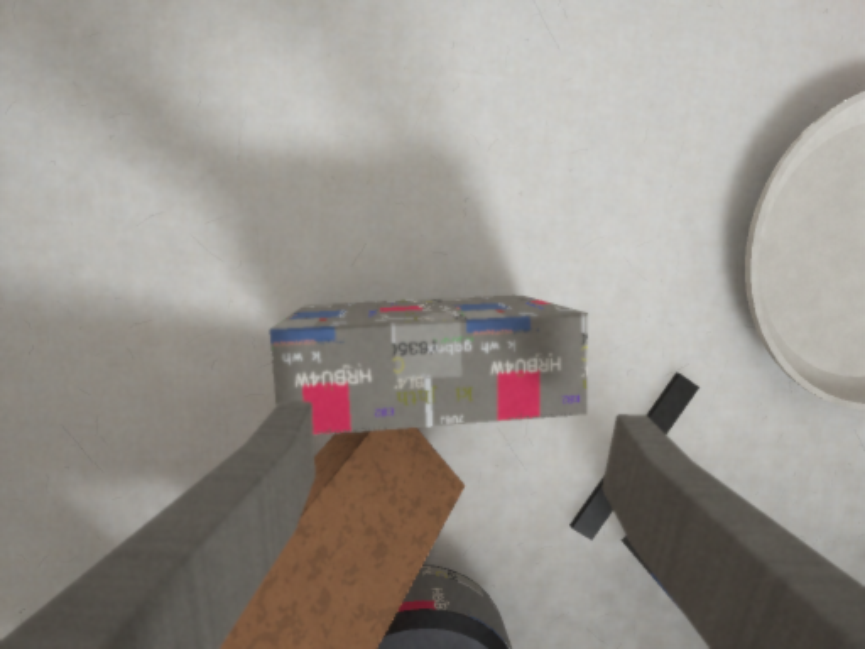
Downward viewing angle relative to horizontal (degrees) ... 80
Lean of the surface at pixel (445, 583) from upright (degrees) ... 0
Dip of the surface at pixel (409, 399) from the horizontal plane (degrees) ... 0
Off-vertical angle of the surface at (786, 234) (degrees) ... 90
